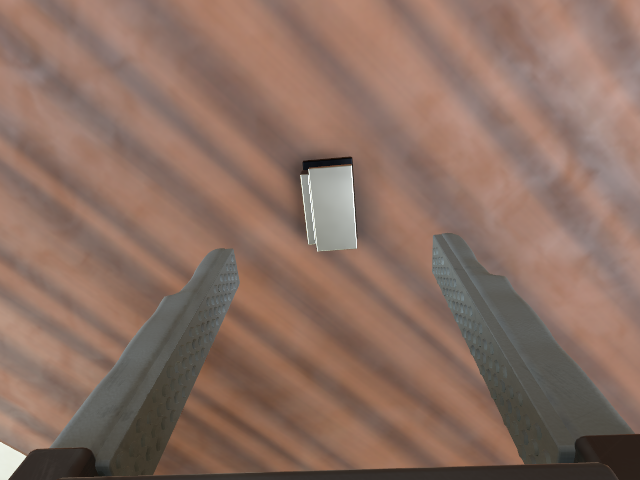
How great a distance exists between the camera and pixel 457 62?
0.25m

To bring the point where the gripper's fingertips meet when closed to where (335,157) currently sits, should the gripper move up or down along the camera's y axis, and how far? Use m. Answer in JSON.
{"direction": "up", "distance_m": 0.064}

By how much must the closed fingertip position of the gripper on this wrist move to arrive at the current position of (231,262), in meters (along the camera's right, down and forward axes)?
(-0.041, 0.001, -0.005)

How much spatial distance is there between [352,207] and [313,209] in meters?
0.03

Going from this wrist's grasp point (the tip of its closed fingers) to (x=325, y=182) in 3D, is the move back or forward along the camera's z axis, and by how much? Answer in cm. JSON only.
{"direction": "forward", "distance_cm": 9.2}

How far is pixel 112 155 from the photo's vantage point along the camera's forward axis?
0.924 feet

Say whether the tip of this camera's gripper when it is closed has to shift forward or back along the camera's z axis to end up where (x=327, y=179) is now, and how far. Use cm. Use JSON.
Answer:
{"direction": "forward", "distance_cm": 9.1}

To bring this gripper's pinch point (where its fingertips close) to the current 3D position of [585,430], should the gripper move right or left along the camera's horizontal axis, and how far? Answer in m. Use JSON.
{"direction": "right", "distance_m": 0.041}

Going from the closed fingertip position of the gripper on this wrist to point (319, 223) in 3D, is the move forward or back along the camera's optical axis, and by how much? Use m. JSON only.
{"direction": "forward", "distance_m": 0.102}

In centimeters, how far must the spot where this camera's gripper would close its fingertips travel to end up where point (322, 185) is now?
10.2

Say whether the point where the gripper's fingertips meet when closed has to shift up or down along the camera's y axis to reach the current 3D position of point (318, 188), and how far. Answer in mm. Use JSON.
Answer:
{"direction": "up", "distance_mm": 41}

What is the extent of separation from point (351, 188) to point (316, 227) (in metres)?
0.04

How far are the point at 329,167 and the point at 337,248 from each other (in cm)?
5.6

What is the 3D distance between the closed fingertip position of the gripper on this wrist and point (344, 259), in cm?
13.9

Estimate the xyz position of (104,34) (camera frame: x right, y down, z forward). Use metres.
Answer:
(-0.134, -0.128, 0.253)

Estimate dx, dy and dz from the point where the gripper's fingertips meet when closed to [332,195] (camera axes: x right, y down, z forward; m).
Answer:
(0.003, -0.037, 0.095)

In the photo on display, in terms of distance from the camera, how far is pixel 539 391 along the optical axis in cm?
8.2

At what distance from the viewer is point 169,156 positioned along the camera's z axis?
0.920ft

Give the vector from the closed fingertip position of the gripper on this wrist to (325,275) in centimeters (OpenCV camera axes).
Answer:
(-0.1, 1.9, 14.4)

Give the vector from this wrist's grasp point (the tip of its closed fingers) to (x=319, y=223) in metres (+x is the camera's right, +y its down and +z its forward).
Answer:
(-0.006, -0.019, 0.102)
